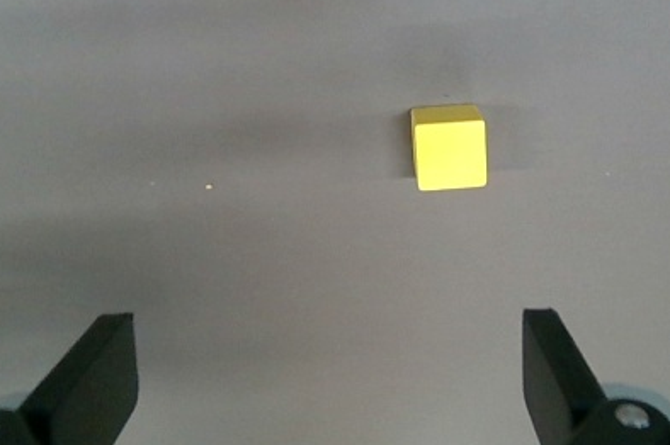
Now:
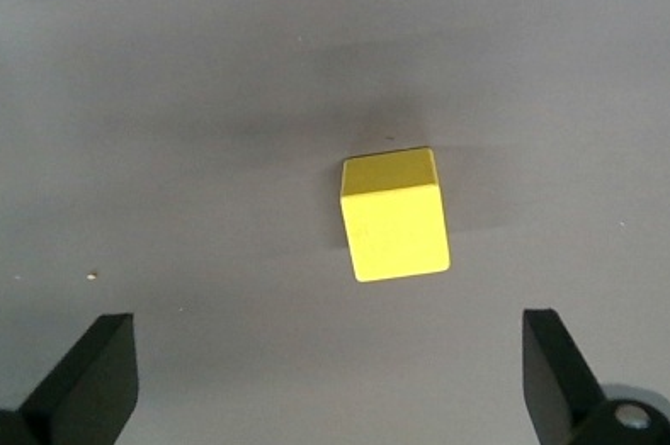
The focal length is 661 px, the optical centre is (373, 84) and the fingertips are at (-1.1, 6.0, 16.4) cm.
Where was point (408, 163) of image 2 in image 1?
[460, 111]
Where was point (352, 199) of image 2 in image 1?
[421, 127]
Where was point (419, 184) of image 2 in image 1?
[468, 119]
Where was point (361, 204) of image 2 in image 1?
[427, 131]
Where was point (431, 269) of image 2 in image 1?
[473, 184]
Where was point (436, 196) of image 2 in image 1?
[481, 128]
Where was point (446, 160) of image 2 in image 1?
[489, 114]
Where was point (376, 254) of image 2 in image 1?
[433, 169]
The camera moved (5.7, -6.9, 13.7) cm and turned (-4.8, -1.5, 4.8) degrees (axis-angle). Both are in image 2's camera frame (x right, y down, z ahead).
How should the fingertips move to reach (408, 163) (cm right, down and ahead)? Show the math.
Match in image 1: (460, 111)
Lens distortion: small
With the camera's turn undone = (460, 111) rotated by (4.8, 1.5, -4.8) degrees = (477, 48)
Disparity in y = 48 - 163 = -115 px
Pixels from centre = 48 - 84 = -36 px
Depth = (focal length · move down - pixels from centre · move ahead) / disparity = (661 · (-6.9) - (-36) · 13.7) / (-115) = (-4560.9 - (-493.2)) / (-115) = -4067.7 / (-115) = 35.4 cm
Right of the camera = (x - centre x) · depth / focal length = (408 - 373) · 35.4 / 661 = 1.9 cm
Down from the camera = (y - centre y) · depth / focal length = (163 - 84) · 35.4 / 661 = 4.2 cm
From the fingertips = (right, down, depth) - fingertips = (1.9, 4.2, 35.4) - (-1.1, 6.0, 16.4) = (3.0, -1.8, 19.0) cm
Between the fingers? no
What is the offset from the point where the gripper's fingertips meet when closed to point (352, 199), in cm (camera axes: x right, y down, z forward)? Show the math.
Match in image 1: (421, 127)
Lens distortion: small
With the camera's turn undone = (421, 127) rotated by (4.8, 1.5, -4.8) degrees = (439, 67)
Disparity in y = 67 - 199 = -132 px
Pixels from centre = 67 - 84 = -17 px
Depth = (focal length · move down - pixels from centre · move ahead) / disparity = (661 · (-6.9) - (-17) · 13.7) / (-132) = (-4560.9 - (-232.9)) / (-132) = -4328 / (-132) = 32.8 cm
Right of the camera = (x - centre x) · depth / focal length = (352 - 373) · 32.8 / 661 = -1.0 cm
Down from the camera = (y - centre y) · depth / focal length = (199 - 84) · 32.8 / 661 = 5.7 cm
From the fingertips = (right, down, depth) - fingertips = (-1.0, 5.7, 32.8) - (-1.1, 6.0, 16.4) = (0.1, -0.3, 16.4) cm
Between the fingers? no
